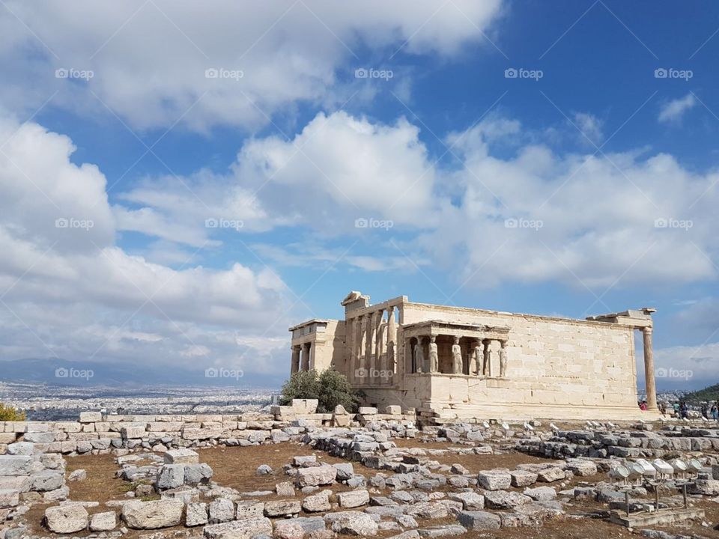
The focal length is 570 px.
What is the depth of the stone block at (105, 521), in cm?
784.8
